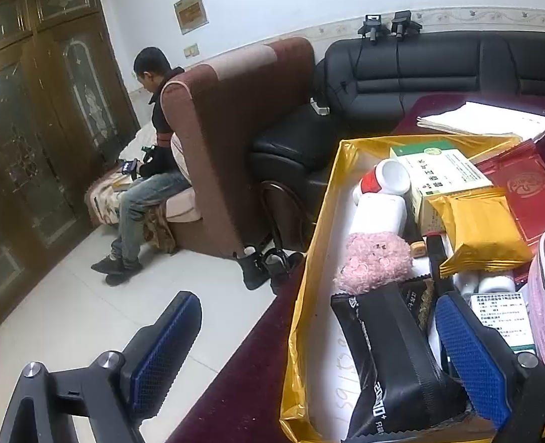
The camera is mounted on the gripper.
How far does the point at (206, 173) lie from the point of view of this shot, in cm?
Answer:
119.3 cm from the camera.
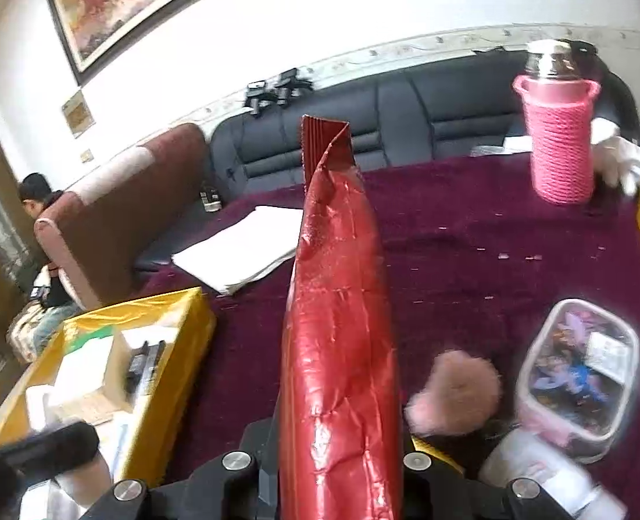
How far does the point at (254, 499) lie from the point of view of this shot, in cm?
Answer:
6.4 cm from the camera.
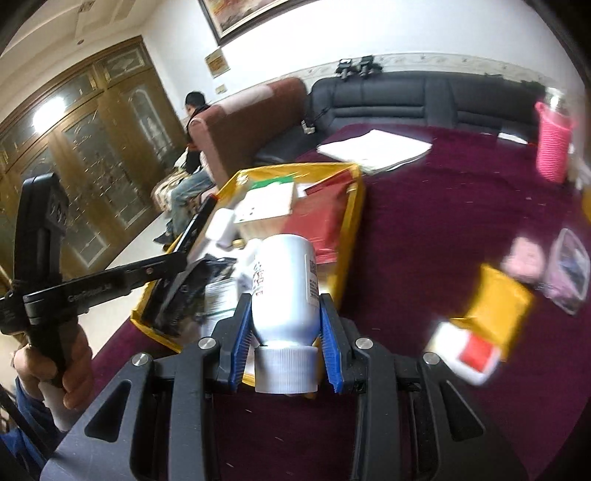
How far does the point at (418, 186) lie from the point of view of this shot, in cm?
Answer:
28.3 cm from the camera.
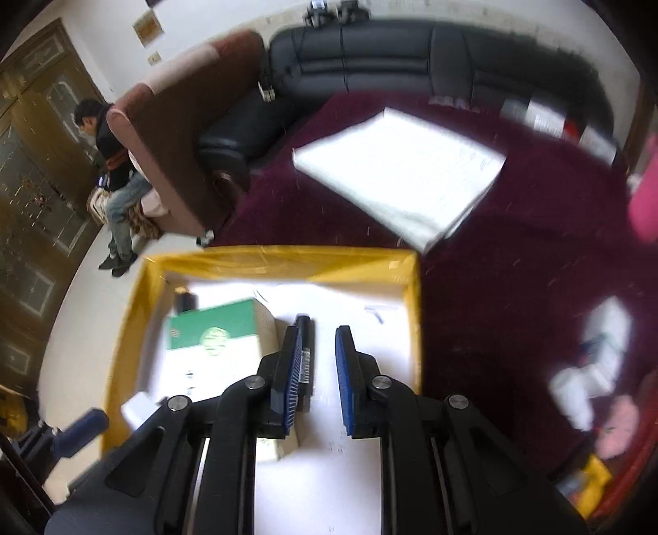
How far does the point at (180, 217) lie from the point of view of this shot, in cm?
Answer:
113.7 cm from the camera.
